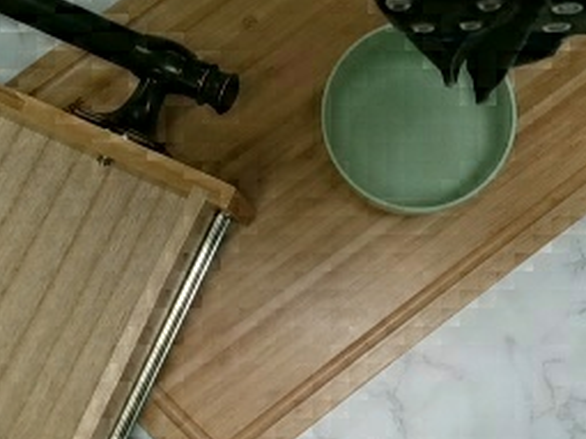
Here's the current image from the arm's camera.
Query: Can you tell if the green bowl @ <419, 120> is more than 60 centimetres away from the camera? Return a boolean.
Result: False
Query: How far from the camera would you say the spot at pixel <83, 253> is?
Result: 44.8 centimetres.
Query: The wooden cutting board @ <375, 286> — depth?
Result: 45.1 centimetres.
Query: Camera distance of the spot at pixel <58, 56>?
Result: 47.5 centimetres.
